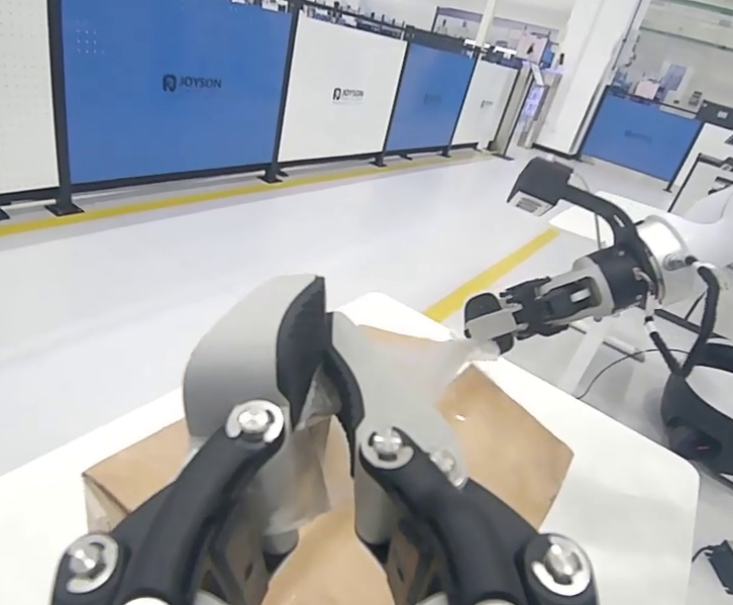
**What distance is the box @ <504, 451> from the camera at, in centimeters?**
roughly 38.9 cm

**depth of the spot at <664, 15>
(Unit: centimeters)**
roughly 579.5 cm

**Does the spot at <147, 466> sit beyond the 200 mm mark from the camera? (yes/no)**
yes

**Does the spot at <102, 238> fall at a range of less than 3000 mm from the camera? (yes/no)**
yes

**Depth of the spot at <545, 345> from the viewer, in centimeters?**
roughly 230.0 cm

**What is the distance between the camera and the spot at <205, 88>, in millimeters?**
roughly 2572 mm

